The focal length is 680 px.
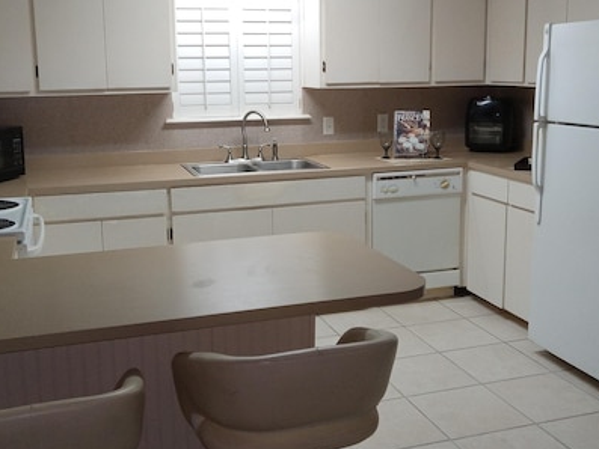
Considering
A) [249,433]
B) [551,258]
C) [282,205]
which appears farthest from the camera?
[282,205]

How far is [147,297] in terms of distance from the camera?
173 cm

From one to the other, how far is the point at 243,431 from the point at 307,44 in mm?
3303

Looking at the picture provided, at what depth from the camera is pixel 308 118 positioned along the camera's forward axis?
14.9 ft

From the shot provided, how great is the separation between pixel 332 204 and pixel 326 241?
6.04ft

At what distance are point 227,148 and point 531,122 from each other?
2.07 metres

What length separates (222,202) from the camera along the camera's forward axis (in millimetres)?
3832

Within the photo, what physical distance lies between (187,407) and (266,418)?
0.83 ft

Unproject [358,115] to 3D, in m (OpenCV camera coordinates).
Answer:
(0.41, -0.76, 4.68)

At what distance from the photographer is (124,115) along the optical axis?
163 inches

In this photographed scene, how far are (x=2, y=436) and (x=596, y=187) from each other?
2.62 meters

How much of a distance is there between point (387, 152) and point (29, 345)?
3.29 meters

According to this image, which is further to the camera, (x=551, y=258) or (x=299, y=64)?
(x=299, y=64)

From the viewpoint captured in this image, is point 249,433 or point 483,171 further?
point 483,171

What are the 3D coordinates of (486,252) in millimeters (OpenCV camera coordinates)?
(1138, 167, 4199)

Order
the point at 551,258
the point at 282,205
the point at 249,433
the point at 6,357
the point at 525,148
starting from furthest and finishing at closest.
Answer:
the point at 525,148, the point at 282,205, the point at 551,258, the point at 6,357, the point at 249,433

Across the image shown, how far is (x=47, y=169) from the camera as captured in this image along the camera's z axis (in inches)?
158

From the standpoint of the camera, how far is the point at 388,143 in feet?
14.8

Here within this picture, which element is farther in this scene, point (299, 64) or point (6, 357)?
point (299, 64)

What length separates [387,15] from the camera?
4.24 meters

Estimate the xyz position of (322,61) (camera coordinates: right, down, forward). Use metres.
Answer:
(0.14, -1.01, 4.18)

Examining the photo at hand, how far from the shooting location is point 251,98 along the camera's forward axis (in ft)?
14.5

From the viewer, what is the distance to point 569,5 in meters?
3.74
